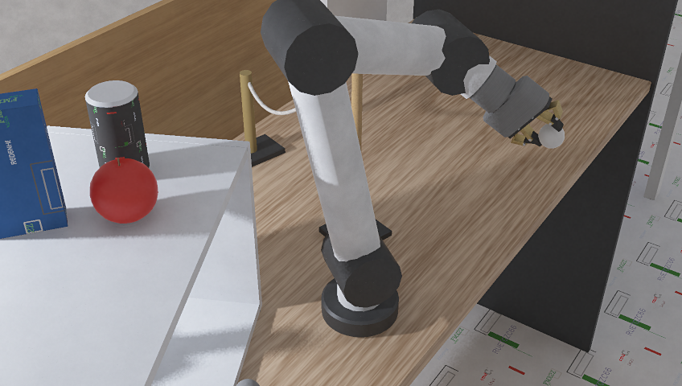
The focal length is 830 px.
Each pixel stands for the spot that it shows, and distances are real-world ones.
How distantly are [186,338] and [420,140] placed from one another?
0.731 m

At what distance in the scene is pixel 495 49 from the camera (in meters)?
2.151

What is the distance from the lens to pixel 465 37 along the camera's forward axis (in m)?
1.207

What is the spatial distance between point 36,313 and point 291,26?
1.451 ft

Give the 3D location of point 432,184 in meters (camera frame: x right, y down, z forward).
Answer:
(0.183, -0.017, 1.661)

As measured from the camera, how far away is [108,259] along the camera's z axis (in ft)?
3.222

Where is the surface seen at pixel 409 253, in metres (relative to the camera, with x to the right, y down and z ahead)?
(0.123, 0.109, 1.487)

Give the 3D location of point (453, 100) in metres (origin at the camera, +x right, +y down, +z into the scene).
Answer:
(0.262, -0.217, 1.937)

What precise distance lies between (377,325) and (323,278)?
0.165 m

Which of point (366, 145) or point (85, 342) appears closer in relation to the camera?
point (85, 342)

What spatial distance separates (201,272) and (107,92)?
1.253 feet

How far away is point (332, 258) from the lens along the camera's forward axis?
1290 mm

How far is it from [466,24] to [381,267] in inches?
45.80

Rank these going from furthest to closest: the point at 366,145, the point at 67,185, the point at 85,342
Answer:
the point at 366,145
the point at 67,185
the point at 85,342

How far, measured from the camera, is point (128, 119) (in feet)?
3.475

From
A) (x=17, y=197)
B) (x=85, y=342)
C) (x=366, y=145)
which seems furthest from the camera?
(x=366, y=145)

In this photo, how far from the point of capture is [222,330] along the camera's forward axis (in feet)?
4.296

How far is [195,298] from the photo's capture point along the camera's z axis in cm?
136.9

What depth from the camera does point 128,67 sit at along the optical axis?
1.704 metres

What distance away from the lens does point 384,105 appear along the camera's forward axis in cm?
191.6

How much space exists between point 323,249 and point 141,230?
0.370 m

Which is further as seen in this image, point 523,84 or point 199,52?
point 199,52

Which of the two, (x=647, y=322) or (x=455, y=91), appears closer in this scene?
(x=455, y=91)
